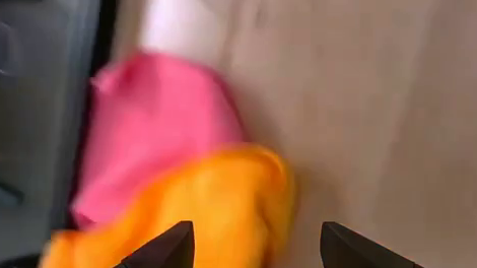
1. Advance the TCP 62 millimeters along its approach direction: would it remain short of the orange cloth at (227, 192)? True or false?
False.
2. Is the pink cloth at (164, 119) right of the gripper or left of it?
The answer is left.
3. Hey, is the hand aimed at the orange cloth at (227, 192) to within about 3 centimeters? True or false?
True.
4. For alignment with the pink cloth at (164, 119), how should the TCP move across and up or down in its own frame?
It's 48 millimeters to the left and 25 millimeters up.
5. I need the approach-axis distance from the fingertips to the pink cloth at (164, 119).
Close to 91 millimeters.
